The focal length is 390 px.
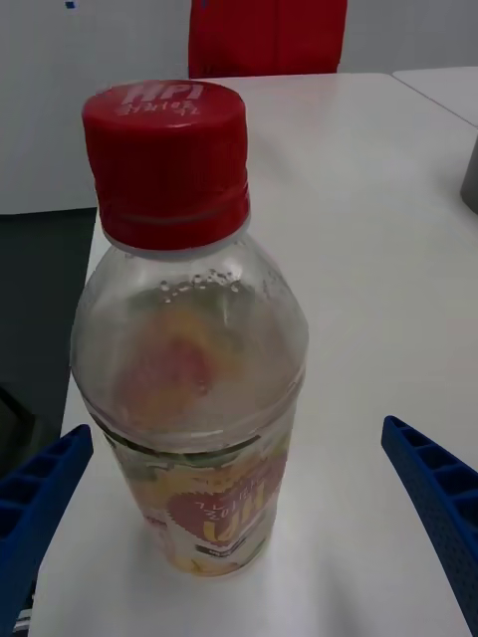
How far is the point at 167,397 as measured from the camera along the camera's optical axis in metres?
0.09

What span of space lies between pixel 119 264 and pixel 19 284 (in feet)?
5.41

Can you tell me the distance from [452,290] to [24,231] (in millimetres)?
1858

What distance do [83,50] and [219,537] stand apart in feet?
5.67

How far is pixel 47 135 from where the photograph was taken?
1586 millimetres

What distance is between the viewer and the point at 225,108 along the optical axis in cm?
6.8

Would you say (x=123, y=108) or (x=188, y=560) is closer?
(x=123, y=108)

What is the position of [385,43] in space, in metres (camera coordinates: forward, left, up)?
(1.607, -0.628, 1.159)

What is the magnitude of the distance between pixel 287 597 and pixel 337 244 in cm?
30.9

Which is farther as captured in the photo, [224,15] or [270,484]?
[224,15]

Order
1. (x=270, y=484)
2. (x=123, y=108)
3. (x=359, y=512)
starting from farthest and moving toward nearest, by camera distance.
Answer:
1. (x=359, y=512)
2. (x=270, y=484)
3. (x=123, y=108)

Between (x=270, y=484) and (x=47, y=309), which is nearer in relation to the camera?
(x=270, y=484)

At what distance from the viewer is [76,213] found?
1879 millimetres

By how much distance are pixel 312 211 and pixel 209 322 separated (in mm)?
387

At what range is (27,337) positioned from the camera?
132.3 cm

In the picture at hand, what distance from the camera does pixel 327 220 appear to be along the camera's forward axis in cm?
42.9

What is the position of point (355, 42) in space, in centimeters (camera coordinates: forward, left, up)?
(158.1, -49.2, 114.5)

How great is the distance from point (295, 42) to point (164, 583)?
3.431 feet

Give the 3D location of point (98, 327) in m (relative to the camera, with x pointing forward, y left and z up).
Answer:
(0.089, 0.031, -0.001)

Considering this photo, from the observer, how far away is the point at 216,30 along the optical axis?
33.72 inches

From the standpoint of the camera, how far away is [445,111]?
2.276ft

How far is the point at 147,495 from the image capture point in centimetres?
12.5

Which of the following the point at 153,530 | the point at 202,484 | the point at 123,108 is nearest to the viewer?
the point at 123,108
